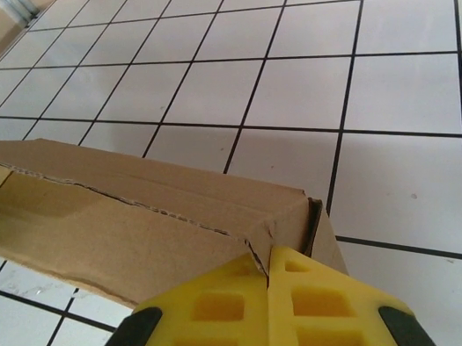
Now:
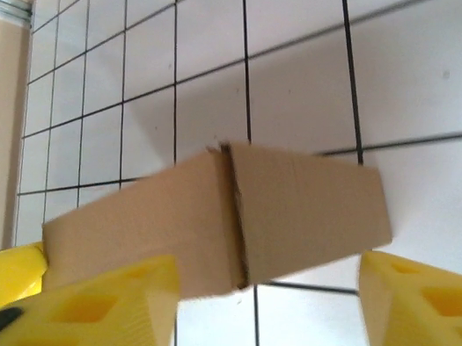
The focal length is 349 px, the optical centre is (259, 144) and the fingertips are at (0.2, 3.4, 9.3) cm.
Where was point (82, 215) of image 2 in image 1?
[62, 148]
